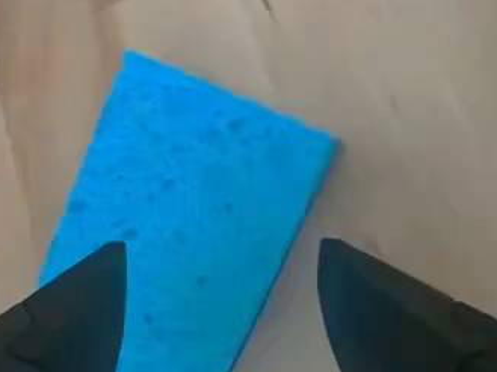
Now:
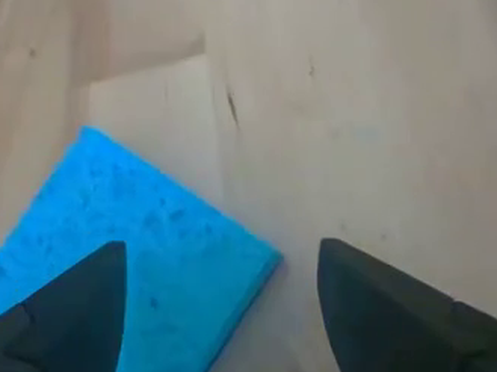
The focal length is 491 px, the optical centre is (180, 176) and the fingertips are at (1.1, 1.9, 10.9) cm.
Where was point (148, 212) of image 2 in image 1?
[206, 126]
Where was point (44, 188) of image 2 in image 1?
[101, 121]
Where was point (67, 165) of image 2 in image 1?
[116, 96]
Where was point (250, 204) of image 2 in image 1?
[301, 94]
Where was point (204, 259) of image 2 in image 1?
[267, 161]
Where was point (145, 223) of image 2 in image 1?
[205, 137]
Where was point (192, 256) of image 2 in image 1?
[255, 161]
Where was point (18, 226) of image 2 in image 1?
[86, 161]
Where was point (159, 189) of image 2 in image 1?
[212, 101]
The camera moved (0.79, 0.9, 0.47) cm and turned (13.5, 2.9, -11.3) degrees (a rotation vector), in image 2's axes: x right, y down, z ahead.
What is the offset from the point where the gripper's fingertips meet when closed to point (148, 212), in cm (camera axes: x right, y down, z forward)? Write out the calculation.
Same point in image 1: (206, 126)
Lens distortion: small
Corrected for the turn = (206, 126) rotated by (-13.5, -2.9, 11.3) degrees = (179, 245)
Parallax in y = 245 - 212 = 33 px
Pixels from centre = 245 - 176 = 69 px
Depth = (focal length * move down - pixels from centre * move ahead) / parallax = (491 * 0.9 - 69 * 0.47) / 33 = (441.9 - 32.43) / 33 = 409.47 / 33 = 12.4 cm
Right of the camera = (x - centre x) * depth / focal length = (148 - 180) * 12.4 / 491 = -0.8 cm
Down from the camera = (y - centre y) * depth / focal length = (212 - 176) * 12.4 / 491 = 0.9 cm
From the fingertips = (right, down, depth) - fingertips = (-0.8, 0.9, 12.4) - (1.1, 1.9, 10.9) = (-1.9, -1.0, 1.5) cm
Between the fingers? no
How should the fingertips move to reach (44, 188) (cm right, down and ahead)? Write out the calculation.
Same point in image 1: (101, 121)
Lens distortion: small
Corrected for the turn = (101, 121) rotated by (-13.5, -2.9, 11.3) degrees = (77, 219)
Parallax in x = 77 - 44 = 33 px
Pixels from centre = 77 - 180 = -103 px
Depth = (focal length * move right - pixels from centre * move ahead) / parallax = (491 * 0.79 - (-103) * 0.47) / 33 = (387.89 - (-48.41)) / 33 = 436.3 / 33 = 13.2 cm
Right of the camera = (x - centre x) * depth / focal length = (44 - 180) * 13.2 / 491 = -3.7 cm
Down from the camera = (y - centre y) * depth / focal length = (188 - 176) * 13.2 / 491 = 0.3 cm
From the fingertips = (right, down, depth) - fingertips = (-3.7, 0.3, 13.2) - (1.1, 1.9, 10.9) = (-4.8, -1.6, 2.3) cm
Between the fingers? no
